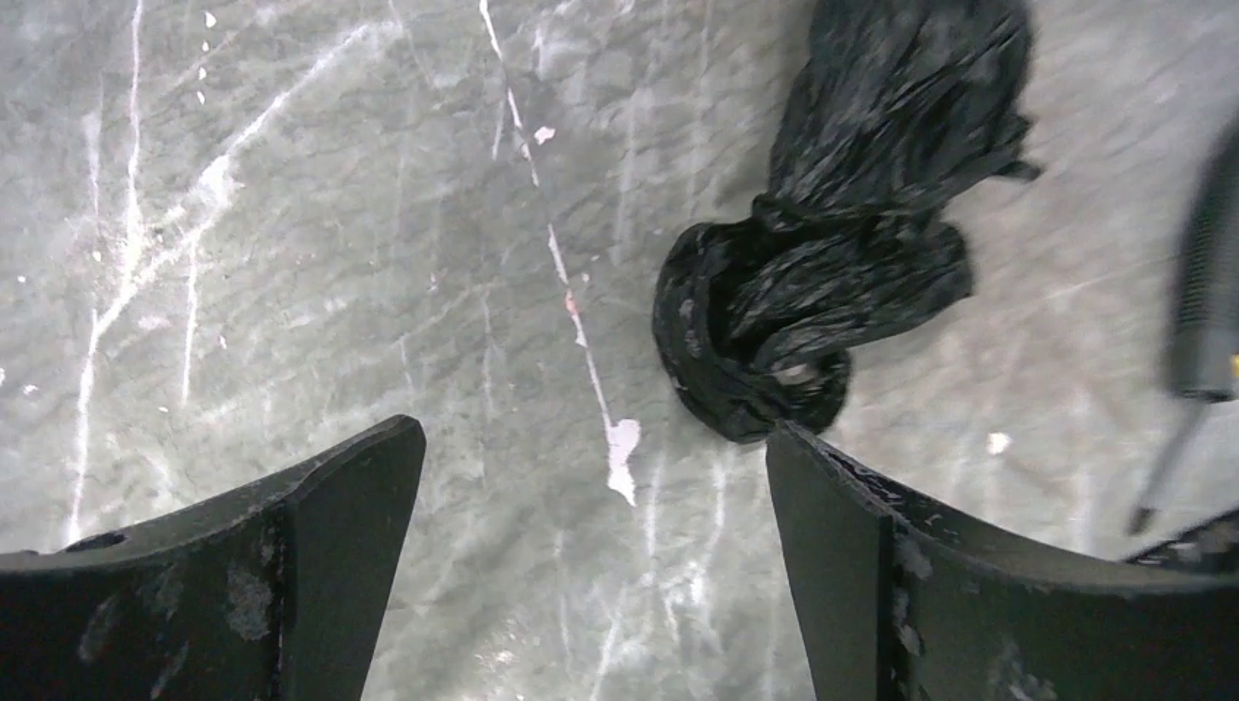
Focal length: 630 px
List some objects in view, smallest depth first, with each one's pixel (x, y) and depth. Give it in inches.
1. black plastic bag: [896, 108]; 8.6 in
2. black screwdriver: [1203, 358]; 11.6 in

